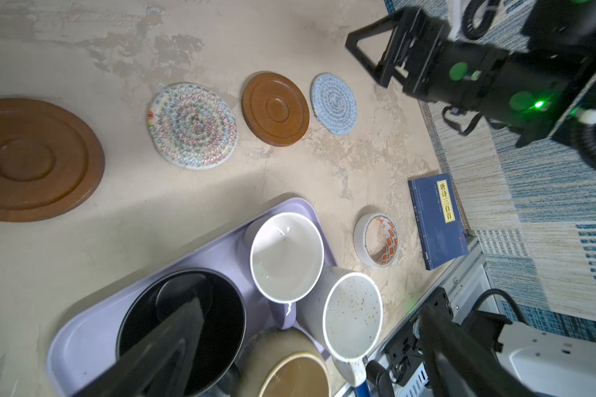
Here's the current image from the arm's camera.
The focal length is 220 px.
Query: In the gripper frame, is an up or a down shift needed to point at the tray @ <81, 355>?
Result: The gripper should go down.
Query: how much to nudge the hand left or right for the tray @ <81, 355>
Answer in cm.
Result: Roughly 21.4 cm left.
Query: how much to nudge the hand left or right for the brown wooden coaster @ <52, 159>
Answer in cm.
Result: Roughly 24.9 cm left.
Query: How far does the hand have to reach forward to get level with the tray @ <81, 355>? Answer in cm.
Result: Estimated 6.5 cm.
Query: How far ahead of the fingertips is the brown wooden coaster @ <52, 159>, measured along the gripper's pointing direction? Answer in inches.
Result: The brown wooden coaster @ <52, 159>: 5.9 in.
